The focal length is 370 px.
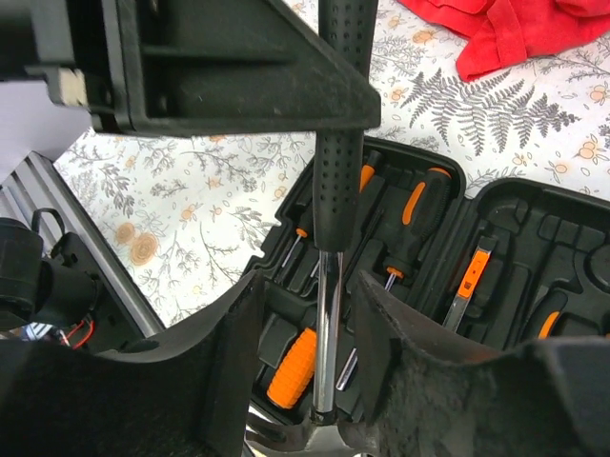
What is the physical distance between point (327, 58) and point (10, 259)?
0.333 m

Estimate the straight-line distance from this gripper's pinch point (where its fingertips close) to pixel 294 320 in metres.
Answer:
0.185

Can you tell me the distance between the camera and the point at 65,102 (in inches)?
4.02

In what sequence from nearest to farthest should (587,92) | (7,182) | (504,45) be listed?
(587,92) → (504,45) → (7,182)

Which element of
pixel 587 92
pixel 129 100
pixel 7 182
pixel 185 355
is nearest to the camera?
pixel 185 355

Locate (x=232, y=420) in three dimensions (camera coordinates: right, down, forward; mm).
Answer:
(-19, 46, 91)

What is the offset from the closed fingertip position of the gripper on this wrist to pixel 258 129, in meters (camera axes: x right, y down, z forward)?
(-0.016, -0.053, -0.025)

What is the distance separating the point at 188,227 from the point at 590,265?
1.223 feet

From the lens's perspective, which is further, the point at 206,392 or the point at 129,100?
the point at 129,100

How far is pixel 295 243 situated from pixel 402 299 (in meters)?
0.108

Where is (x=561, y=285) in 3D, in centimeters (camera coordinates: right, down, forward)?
(18.3, 3.8, 26.6)

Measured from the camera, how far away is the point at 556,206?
28.5cm

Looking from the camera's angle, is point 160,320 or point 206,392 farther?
point 160,320

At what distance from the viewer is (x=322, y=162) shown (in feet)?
0.459

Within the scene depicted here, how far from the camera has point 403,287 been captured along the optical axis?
295 mm

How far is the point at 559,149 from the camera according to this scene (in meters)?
0.319

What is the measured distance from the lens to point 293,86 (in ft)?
0.413

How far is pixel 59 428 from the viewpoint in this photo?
35mm

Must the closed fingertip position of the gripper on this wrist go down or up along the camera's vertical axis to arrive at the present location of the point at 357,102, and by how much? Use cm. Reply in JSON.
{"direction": "up", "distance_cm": 6.4}

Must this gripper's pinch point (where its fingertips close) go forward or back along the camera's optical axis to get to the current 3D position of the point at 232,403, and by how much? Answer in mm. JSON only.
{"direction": "back", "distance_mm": 58}

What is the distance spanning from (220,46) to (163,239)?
0.340 meters

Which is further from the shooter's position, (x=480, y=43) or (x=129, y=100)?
(x=480, y=43)

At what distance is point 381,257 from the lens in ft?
1.028

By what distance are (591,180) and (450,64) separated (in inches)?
7.04

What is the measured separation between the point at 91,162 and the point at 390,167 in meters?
0.419

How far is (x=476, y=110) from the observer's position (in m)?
0.358

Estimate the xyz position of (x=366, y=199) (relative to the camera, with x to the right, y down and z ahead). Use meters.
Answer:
(0.052, -0.030, 0.333)
